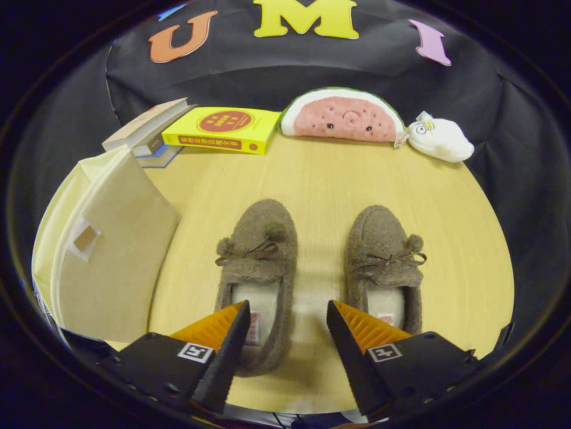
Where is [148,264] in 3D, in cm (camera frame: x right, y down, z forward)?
(-18.9, 7.7, 20.3)

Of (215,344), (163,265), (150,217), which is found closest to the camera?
(215,344)

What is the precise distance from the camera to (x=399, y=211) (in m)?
0.285

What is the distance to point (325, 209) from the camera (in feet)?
0.948

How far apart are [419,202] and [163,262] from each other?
0.453 meters

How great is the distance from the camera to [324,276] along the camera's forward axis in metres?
0.217

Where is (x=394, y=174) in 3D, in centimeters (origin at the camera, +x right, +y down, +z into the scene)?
(22.8, -9.8, 35.2)

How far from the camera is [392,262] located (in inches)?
6.51

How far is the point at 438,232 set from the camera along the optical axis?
0.252m

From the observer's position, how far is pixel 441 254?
0.224 m

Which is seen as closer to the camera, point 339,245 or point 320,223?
point 339,245

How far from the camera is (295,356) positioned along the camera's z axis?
149mm

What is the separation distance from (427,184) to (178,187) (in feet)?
1.725

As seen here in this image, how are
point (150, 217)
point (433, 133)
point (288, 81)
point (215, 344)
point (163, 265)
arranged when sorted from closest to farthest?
1. point (215, 344)
2. point (150, 217)
3. point (163, 265)
4. point (433, 133)
5. point (288, 81)

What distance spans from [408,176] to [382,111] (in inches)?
7.49

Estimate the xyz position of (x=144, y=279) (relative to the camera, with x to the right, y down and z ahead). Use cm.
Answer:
(-19.2, 9.8, 18.9)

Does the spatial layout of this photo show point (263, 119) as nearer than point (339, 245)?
No

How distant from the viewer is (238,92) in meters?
0.581

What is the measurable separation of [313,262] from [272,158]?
25.9 centimetres

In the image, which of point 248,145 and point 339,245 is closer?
point 339,245

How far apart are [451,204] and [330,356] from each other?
15.57 inches

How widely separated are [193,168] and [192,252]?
0.228 metres

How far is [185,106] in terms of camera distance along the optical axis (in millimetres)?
475
